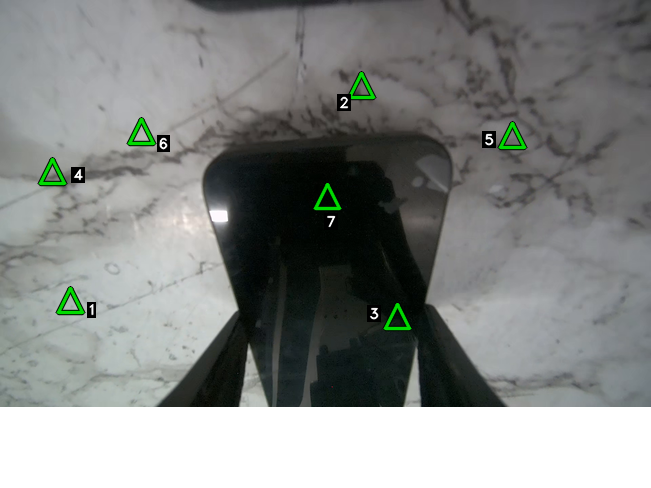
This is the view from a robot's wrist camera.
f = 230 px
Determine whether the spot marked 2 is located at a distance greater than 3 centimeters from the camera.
Yes.
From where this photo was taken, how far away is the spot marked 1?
9.7 centimeters.
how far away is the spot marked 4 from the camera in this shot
7.4 centimeters.
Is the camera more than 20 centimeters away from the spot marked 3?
No.
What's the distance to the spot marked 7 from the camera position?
6.6 centimeters.
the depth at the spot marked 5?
7.0 centimeters.
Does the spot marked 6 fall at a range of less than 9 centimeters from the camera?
Yes.
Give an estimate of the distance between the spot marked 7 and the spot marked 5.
6.0 centimeters.
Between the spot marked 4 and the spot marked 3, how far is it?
12.7 centimeters.
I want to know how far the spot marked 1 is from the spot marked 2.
14.2 centimeters.
